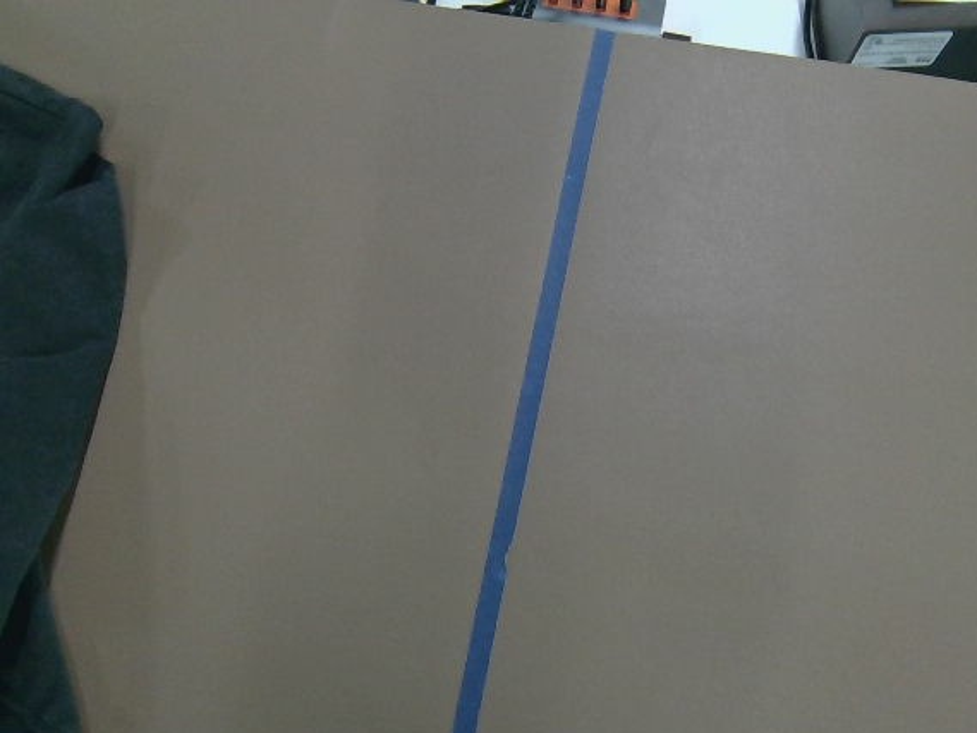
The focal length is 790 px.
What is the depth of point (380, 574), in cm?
34.5
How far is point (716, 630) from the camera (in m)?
0.339
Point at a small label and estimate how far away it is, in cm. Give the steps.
Position in the image: (905, 50)
Edge pixels: (857, 52), (942, 48)
Size in pixels = √((942 - 857)² + (52 - 48)²) = 85 px
Real size ≈ 5.0 cm
Depth = focal length × real size / size in pixels = 790 × 5.0 / 85 = 46.5 cm
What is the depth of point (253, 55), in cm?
40.4
